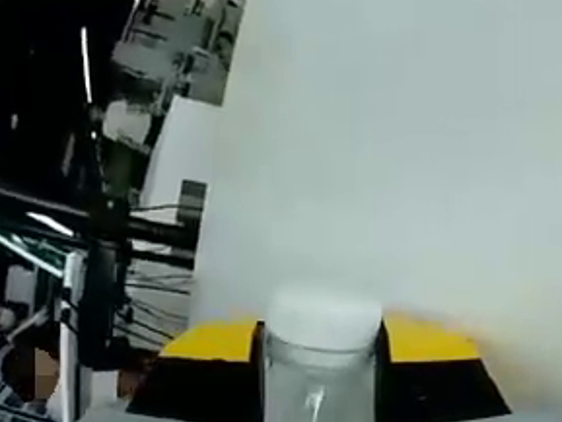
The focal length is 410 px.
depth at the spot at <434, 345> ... 3.8 inches
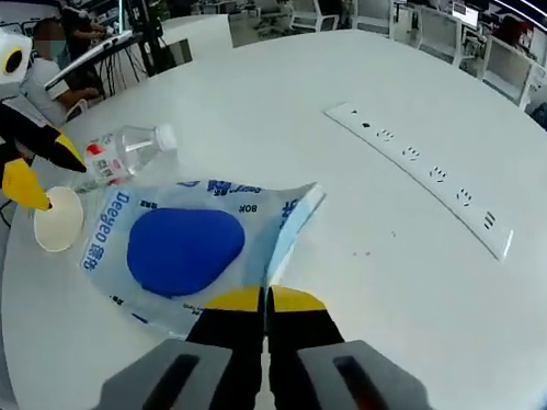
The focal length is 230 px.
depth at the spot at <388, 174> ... 8.7 inches
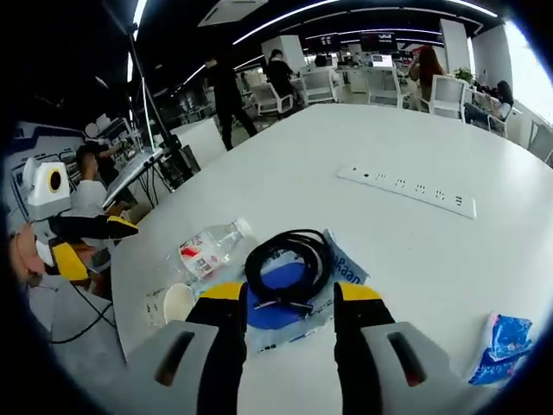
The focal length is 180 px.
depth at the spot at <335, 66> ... 101.9 inches
